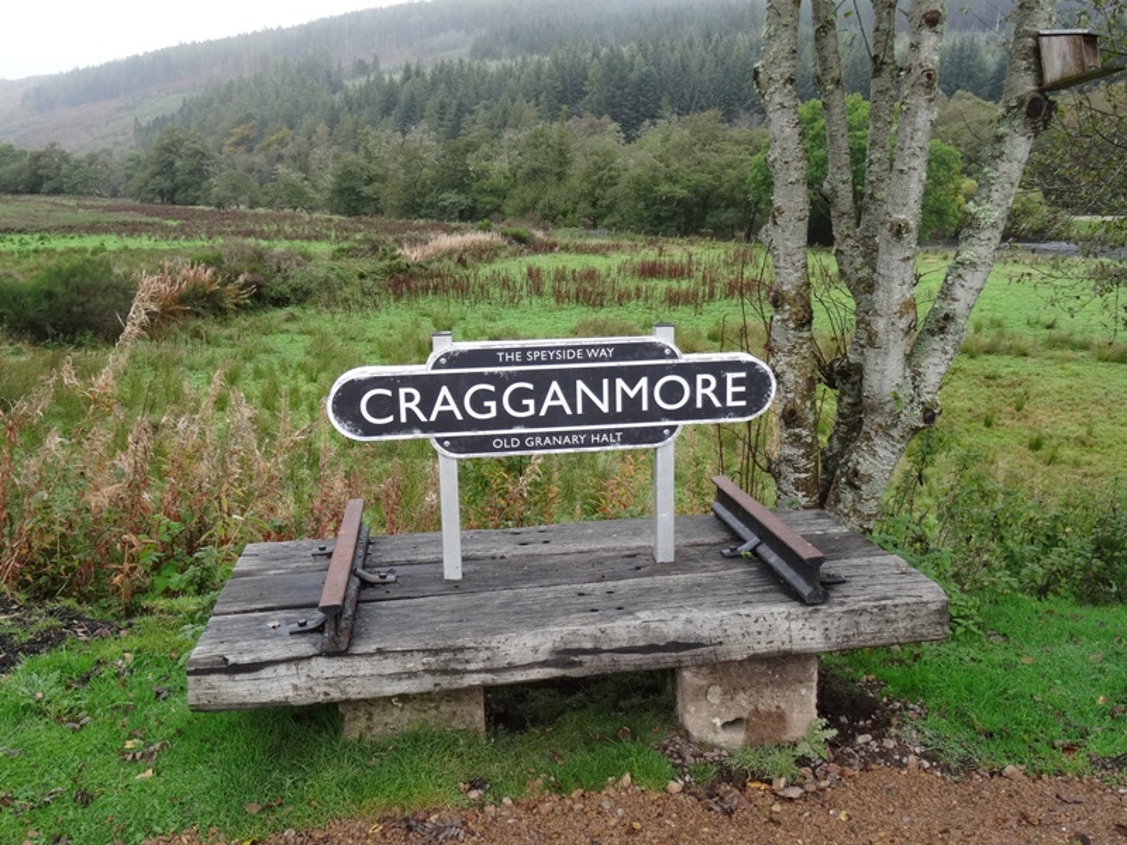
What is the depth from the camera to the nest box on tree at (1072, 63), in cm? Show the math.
Opposite edges: (1038, 59), (1100, 59)
Real size across the line of sight ~ 24.0 cm
Size in pixels = 1100 - 1038 = 62 px
Focal length ~ 830 px
Distance from the camera = focal length * real size / size in pixels = 830 * 24.0 / 62 = 321.3 cm
